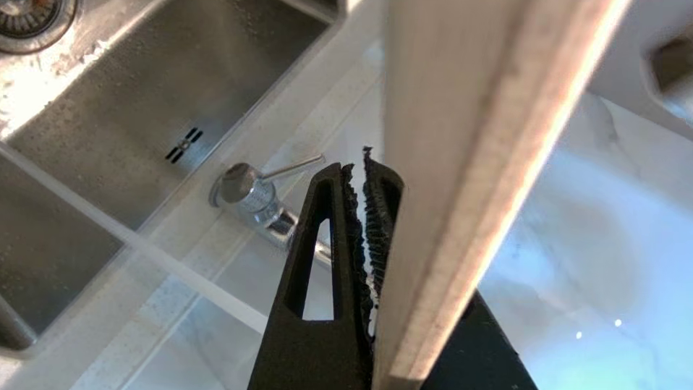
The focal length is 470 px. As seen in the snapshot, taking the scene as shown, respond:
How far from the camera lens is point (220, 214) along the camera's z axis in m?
0.545

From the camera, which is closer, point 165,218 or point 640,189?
point 165,218

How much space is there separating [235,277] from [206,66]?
256mm

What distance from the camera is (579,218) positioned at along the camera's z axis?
59.6 centimetres

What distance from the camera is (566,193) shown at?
0.611m

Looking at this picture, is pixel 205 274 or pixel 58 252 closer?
pixel 58 252

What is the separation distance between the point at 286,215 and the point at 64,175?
0.247 meters

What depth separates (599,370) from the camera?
1.693 ft

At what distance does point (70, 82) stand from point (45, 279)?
237 millimetres

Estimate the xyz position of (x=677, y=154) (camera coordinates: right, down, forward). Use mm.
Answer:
(439, -54, 642)

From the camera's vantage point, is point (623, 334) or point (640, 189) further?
point (640, 189)

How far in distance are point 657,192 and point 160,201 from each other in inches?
24.04

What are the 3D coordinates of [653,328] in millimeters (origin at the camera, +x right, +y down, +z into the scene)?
(343, 149, 539)

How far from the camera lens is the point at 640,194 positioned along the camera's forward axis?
0.614 metres

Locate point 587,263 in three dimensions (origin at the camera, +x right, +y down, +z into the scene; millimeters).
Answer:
(285, 82, 570)

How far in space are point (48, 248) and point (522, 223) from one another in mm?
543

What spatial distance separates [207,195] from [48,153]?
185mm

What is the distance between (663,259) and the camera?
0.576m

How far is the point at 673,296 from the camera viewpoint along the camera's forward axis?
556mm

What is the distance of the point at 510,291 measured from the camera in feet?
1.809

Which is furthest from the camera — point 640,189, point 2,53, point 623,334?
point 640,189

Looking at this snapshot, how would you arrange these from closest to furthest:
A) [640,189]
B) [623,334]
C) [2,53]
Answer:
[2,53] → [623,334] → [640,189]

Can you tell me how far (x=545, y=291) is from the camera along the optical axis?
21.79 inches
